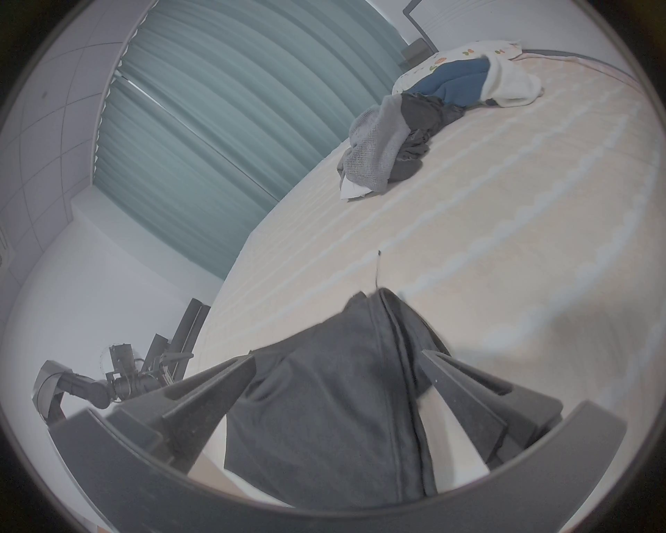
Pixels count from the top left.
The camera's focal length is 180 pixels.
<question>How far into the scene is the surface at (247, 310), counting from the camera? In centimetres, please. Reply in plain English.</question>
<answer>46.9 cm from the camera.</answer>
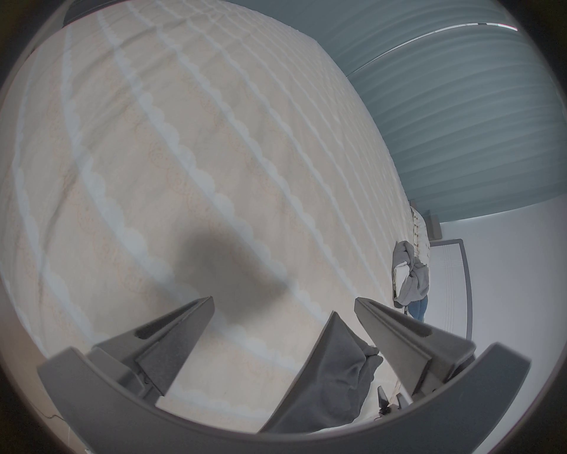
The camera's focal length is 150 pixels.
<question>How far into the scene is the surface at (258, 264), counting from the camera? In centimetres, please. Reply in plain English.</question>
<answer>14.9 cm from the camera.</answer>
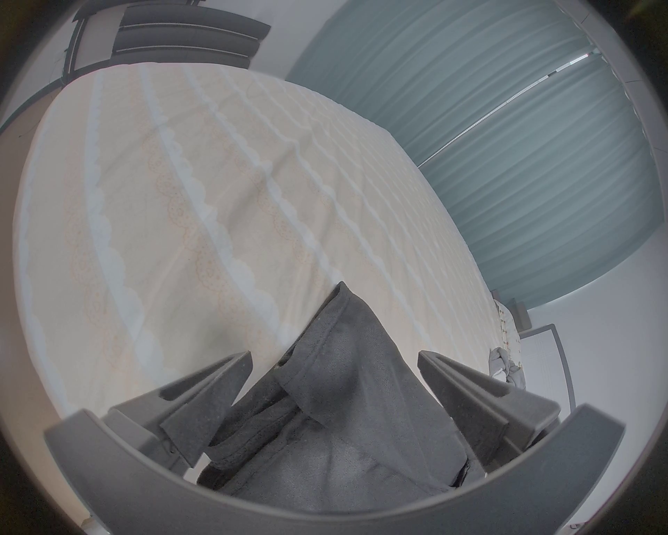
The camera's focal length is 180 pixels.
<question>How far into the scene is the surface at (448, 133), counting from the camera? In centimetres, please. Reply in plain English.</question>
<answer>100.4 cm from the camera.</answer>
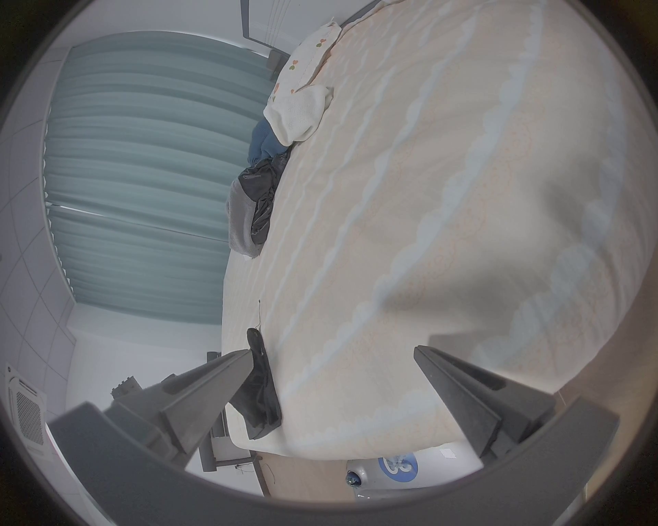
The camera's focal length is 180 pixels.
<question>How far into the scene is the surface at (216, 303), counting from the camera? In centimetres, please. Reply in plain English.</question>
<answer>223.7 cm from the camera.</answer>
